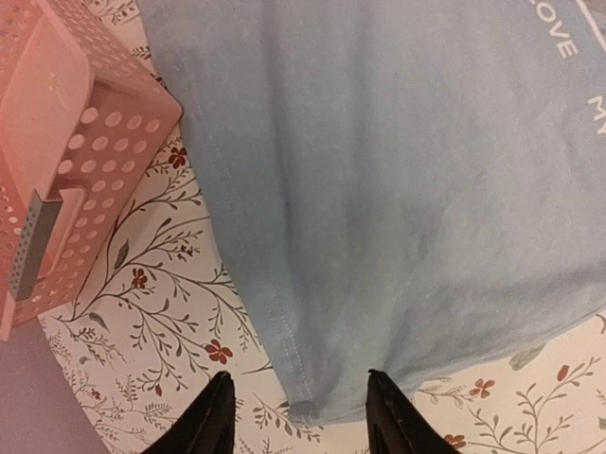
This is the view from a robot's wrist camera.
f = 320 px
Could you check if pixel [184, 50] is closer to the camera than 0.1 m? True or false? False
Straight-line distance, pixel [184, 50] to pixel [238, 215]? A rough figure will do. About 11 cm
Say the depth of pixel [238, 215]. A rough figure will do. About 18 cm
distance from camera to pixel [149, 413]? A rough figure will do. About 22 cm
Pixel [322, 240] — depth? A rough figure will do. About 17 cm
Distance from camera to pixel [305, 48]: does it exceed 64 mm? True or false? True
